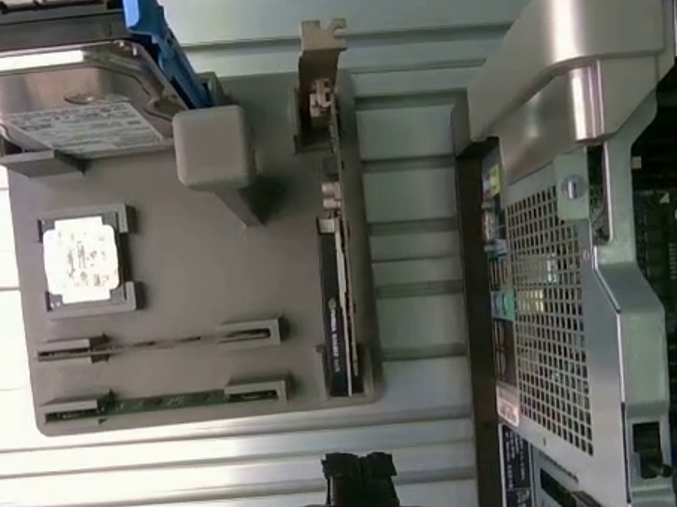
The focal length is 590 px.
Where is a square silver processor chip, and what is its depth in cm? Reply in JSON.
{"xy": [81, 248], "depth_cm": 34.7}
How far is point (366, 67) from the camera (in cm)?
36.7
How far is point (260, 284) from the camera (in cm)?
36.0
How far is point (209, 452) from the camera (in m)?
0.37
